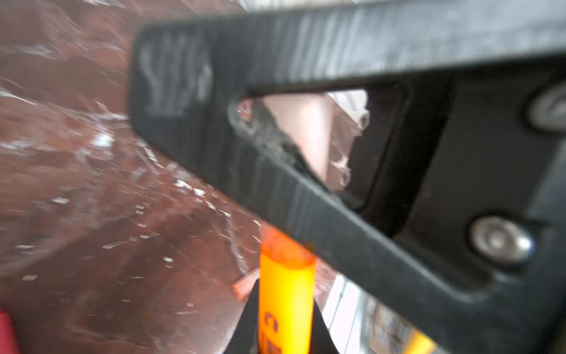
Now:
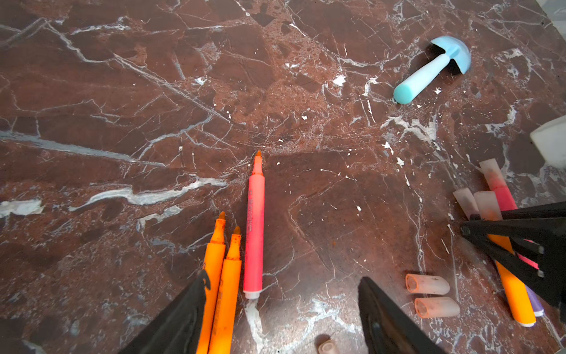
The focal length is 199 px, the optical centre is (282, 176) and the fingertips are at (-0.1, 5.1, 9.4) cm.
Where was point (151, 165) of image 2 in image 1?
out of view
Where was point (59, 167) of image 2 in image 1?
out of view
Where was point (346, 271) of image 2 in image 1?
[172, 331]
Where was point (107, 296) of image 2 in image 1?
out of view
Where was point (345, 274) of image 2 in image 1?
[172, 334]
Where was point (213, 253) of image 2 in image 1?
out of view
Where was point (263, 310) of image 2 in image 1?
out of view
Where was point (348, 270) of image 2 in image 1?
[174, 329]
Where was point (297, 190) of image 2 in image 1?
[75, 291]
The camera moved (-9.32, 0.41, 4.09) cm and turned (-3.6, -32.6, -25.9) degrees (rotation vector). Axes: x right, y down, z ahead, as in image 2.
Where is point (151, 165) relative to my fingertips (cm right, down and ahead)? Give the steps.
Match in image 1: out of view, so can't triangulate
Depth by eye: about 18.7 cm
Right of the camera: about -12.4 cm
Down from the camera: about -0.9 cm
From the fingertips = (right, down, depth) - fingertips = (-12.4, -0.9, 18.7) - (-0.1, 5.1, 9.4) = (-12.3, -6.0, 9.3) cm
Between the fingers? no
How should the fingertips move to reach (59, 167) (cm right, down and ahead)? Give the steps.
Match in image 1: out of view, so can't triangulate
Depth by eye: about 17.2 cm
Right of the camera = (x - centre x) * depth / focal length = (59 - 282) * 17.2 / 199 = -19.3 cm
Down from the camera = (y - centre y) * depth / focal length = (167 - 176) * 17.2 / 199 = -0.8 cm
From the fingertips = (right, down, depth) - fingertips = (-19.3, -0.8, 17.2) - (-0.1, 5.1, 9.4) = (-19.2, -5.9, 7.8) cm
Between the fingers? no
